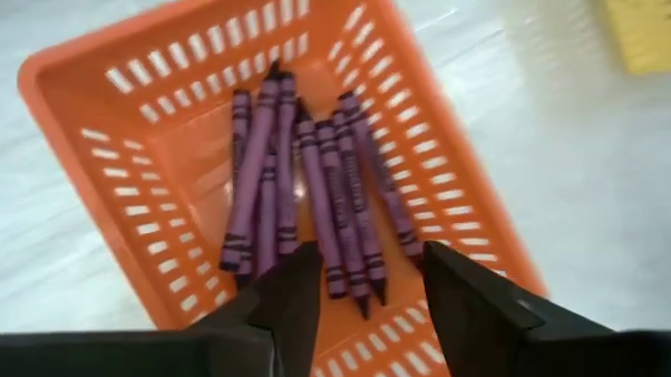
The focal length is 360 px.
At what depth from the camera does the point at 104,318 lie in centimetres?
14.6

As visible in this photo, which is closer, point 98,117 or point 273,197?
point 98,117

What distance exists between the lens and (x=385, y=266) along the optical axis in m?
0.163

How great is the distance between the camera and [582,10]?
0.211 m

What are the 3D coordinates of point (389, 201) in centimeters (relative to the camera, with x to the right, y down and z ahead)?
(2.5, 0.6, 16.5)

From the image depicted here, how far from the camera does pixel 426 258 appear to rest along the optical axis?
0.102 metres

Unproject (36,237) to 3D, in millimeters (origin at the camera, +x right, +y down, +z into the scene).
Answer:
(-121, 20, 145)

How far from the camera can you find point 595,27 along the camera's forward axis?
21.1cm

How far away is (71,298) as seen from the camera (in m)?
0.145

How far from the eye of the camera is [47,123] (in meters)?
0.102

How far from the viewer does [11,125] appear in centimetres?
14.9

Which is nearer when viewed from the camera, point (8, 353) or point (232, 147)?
point (8, 353)

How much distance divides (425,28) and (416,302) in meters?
0.140

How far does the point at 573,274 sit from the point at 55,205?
0.247 m

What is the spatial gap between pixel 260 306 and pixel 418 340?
0.117 meters

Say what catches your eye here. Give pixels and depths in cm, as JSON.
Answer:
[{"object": "orange slotted plastic basket", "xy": [147, 204], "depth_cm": 12.9}]

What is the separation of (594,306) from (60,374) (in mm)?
228

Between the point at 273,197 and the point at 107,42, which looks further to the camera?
the point at 273,197
